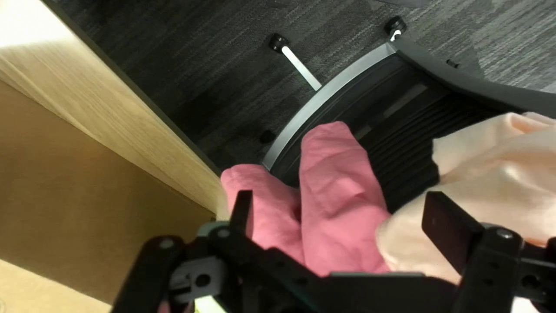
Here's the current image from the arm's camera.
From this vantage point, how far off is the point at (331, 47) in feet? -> I'd say 4.0 feet.
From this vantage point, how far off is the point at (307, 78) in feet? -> I'd say 3.7 feet.
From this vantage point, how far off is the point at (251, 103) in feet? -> I'd say 4.3 feet.
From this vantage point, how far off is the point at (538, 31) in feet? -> I'd say 4.0 feet.
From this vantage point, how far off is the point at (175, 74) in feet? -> I'd say 4.1 feet.
